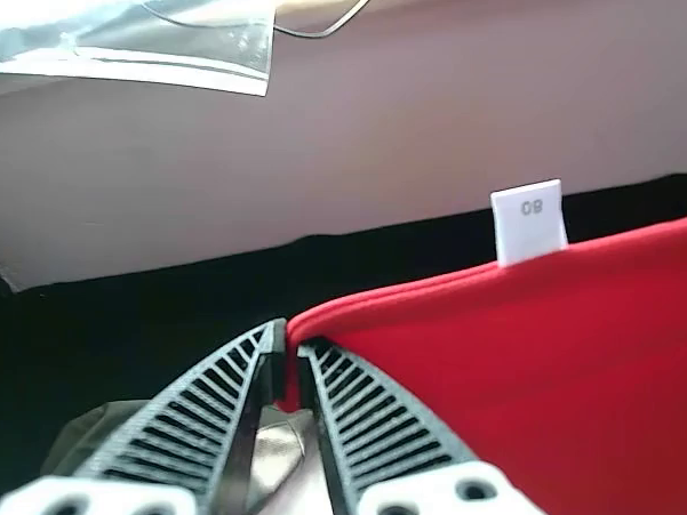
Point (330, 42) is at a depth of 0.423 m.
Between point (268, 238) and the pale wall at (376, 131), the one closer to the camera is the pale wall at (376, 131).
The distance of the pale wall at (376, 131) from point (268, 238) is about 0.173 m.
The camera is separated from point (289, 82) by 0.445 m.
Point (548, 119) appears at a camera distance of 0.491 m.
